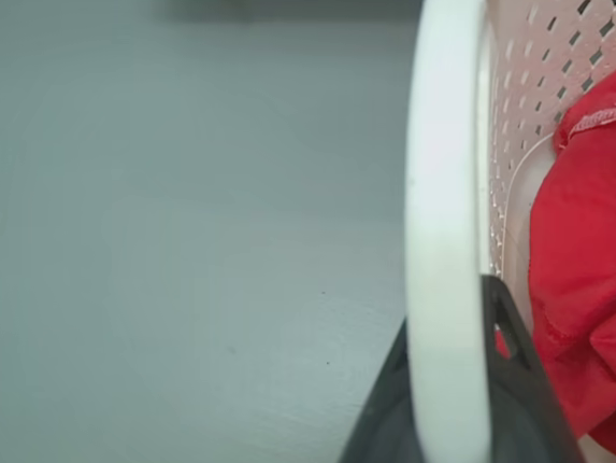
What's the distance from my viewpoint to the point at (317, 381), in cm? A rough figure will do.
25 cm
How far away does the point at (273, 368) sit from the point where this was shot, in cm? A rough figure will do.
26 cm
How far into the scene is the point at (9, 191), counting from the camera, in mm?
317 mm
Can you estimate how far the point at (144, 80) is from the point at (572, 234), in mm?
239 mm
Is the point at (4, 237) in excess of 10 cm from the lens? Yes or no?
yes
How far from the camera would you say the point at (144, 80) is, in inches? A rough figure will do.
12 in
